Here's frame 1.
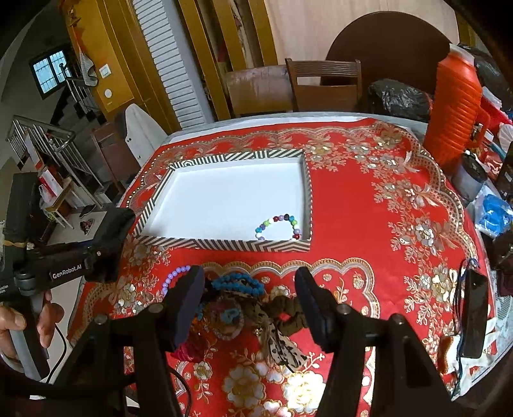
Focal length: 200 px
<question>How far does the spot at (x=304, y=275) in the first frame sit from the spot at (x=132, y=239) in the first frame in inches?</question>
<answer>About 15.7 inches</answer>
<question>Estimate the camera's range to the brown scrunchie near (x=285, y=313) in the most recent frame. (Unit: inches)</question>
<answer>About 9.0 inches</answer>
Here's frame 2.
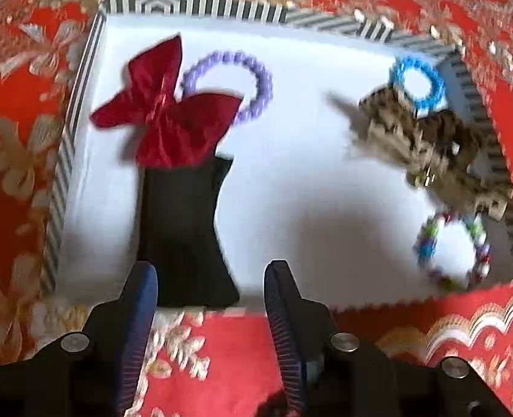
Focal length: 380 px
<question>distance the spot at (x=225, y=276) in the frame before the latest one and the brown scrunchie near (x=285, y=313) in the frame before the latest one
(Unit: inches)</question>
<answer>About 4.1 inches</answer>
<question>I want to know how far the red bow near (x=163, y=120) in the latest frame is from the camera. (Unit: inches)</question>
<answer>About 8.3 inches</answer>
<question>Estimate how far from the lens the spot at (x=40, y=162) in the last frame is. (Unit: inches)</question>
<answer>About 8.6 inches</answer>
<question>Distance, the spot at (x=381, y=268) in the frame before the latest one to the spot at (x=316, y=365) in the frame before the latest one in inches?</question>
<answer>About 6.6 inches</answer>
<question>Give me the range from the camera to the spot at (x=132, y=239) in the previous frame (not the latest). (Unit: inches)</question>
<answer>About 15.0 inches</answer>
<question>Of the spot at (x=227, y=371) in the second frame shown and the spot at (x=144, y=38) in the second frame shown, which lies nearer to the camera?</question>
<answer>The spot at (x=227, y=371) in the second frame shown</answer>
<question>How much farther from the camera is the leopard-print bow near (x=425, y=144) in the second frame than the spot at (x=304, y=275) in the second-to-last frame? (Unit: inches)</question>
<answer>6.2 inches</answer>
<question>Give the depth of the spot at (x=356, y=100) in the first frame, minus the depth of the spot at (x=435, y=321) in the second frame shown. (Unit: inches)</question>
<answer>20.8 inches</answer>
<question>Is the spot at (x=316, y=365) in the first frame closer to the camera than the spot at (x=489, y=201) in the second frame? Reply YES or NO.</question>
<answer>YES</answer>
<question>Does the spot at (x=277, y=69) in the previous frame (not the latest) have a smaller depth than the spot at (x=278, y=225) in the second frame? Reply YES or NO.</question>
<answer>NO</answer>
